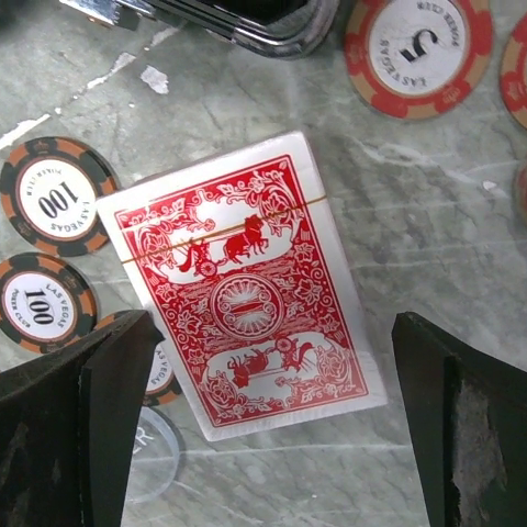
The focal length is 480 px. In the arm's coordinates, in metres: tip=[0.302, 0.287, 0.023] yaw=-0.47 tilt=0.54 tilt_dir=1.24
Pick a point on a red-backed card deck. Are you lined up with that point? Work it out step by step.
Red-backed card deck: at (222, 231)
Where the gripper would land: (272, 321)
Gap right in the picture ≈ -0.012 m
Gap up in the picture ≈ 0.032 m
Picture right, in the arm's axes = (cos(yaw), sin(yaw)) = (cos(-0.47), sin(-0.47)) = (0.892, -0.453)
Picture up, in the arm's axes = (-sin(yaw), cos(yaw)) = (0.453, 0.892)
Move = gap right × picture right + gap up × picture up = -0.012 × (0.892, -0.453) + 0.032 × (0.453, 0.892) = (0.004, 0.034) m
Goal = tip + move = (0.302, 0.287) + (0.004, 0.034) = (0.306, 0.321) m
Distance to move = √(0.004² + 0.034²) = 0.034 m
Lined up (within 0.02 m)? 0.034 ≥ 0.02, so no
